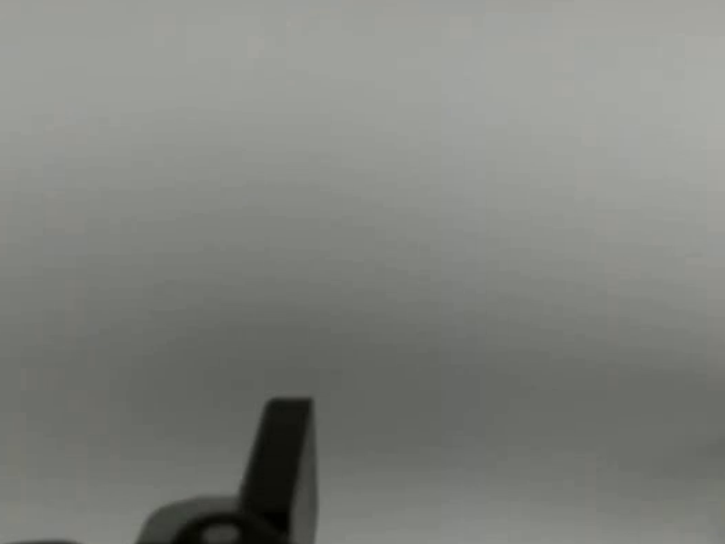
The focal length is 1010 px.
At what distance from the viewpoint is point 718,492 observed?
17.26 inches

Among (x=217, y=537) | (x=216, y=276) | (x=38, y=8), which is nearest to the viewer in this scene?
(x=217, y=537)

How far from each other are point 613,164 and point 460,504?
157 millimetres

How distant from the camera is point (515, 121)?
0.389 metres

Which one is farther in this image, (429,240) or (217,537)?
(429,240)

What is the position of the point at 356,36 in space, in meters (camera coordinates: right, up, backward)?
(-0.002, 0.086, -0.377)

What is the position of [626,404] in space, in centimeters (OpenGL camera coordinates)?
(11.2, -5.7, -42.5)

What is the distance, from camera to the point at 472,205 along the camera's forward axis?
0.397 metres

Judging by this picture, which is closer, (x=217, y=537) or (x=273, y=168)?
(x=217, y=537)

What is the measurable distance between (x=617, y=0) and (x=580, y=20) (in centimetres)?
1.5

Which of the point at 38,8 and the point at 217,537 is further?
the point at 38,8

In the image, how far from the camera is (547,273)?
1.334 ft

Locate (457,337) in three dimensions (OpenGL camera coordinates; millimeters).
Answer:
(39, -27, -412)

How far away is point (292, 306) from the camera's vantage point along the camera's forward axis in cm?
40.4

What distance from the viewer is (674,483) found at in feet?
1.431

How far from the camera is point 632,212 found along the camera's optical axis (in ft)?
1.319

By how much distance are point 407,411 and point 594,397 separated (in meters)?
0.079

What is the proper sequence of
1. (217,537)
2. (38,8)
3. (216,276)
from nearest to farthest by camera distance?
(217,537) < (38,8) < (216,276)

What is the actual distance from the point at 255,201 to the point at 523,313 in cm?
11.7

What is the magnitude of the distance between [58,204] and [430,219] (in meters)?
0.141

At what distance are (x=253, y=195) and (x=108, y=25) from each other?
7.9 cm

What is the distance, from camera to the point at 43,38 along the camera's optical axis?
370mm

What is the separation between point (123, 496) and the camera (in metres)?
0.422
